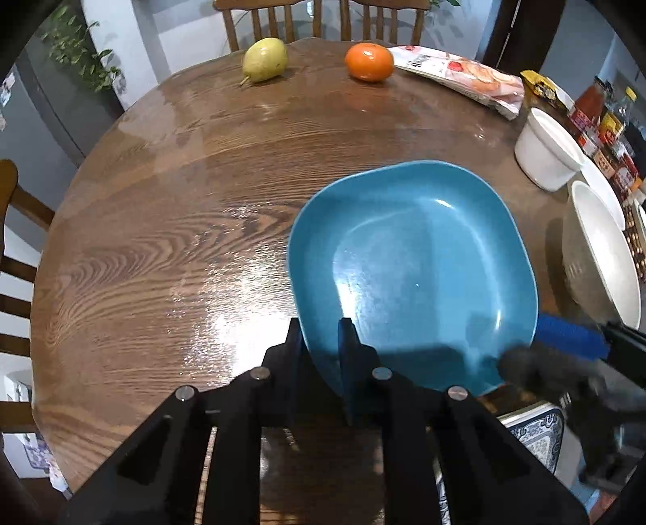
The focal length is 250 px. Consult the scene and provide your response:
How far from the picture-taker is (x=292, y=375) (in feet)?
0.262

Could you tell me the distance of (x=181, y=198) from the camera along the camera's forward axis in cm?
16.8

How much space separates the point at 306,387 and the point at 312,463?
45mm

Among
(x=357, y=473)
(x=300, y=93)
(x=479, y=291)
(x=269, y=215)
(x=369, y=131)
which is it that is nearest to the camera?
(x=357, y=473)

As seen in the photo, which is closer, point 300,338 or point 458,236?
point 300,338

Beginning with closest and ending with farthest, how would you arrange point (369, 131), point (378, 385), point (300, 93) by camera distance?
1. point (378, 385)
2. point (369, 131)
3. point (300, 93)

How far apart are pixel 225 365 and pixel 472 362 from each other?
137mm

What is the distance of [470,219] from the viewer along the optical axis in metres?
0.137

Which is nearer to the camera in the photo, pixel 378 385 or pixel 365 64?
pixel 378 385

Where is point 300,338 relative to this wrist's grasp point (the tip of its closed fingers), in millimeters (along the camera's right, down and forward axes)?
(-10, -2, -26)

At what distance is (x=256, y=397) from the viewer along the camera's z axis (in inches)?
2.69

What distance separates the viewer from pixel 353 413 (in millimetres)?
65

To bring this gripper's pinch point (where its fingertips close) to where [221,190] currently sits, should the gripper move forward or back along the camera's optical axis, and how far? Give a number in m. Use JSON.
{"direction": "forward", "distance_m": 0.040}

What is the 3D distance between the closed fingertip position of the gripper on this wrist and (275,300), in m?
0.031

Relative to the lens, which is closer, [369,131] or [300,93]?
[369,131]

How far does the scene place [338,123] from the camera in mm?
204

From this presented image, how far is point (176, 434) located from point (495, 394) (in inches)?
6.56

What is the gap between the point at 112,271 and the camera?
142 mm

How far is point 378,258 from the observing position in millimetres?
139

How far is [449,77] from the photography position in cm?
23.2

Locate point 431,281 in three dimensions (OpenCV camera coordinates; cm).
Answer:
(6.2, 1.0, 13.3)

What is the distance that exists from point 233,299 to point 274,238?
4.6 cm

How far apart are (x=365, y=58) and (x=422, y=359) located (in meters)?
0.302

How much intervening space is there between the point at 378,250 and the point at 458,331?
0.220 feet

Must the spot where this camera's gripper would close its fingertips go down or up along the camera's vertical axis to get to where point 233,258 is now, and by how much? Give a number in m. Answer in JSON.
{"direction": "up", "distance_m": 0.039}

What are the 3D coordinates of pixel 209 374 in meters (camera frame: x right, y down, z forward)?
(-0.065, 0.062, 0.119)

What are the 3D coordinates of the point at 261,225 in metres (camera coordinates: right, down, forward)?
(-0.041, -0.025, 0.157)
